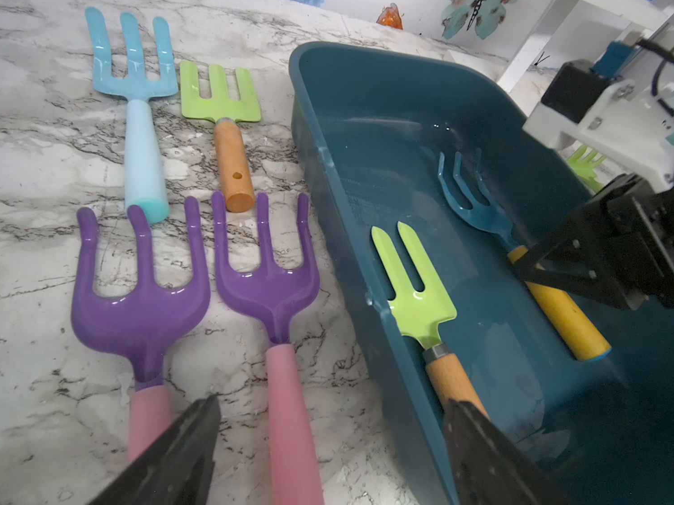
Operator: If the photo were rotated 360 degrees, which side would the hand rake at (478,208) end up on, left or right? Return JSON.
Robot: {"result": "right"}
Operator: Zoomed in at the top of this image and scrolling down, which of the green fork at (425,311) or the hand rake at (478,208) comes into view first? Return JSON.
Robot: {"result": "the hand rake"}
